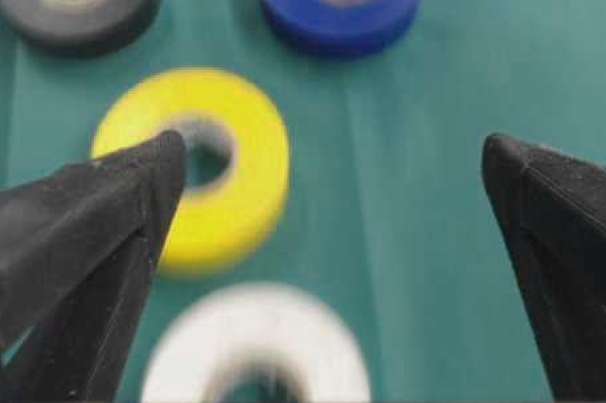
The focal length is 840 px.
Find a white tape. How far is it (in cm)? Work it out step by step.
Location: (270, 329)
Edge pixels: (157, 344), (356, 343)
Size in pixels = √((356 − 157)² + (344 − 343)²) = 199 px
True size ≈ 6.9 cm
Depth = focal length × true size / size in pixels = 840 × 6.9 / 199 = 29.1 cm
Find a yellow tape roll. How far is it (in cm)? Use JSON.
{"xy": [226, 217], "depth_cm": 31.4}
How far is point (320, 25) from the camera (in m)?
0.360
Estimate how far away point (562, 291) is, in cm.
13.5
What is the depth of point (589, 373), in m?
0.125
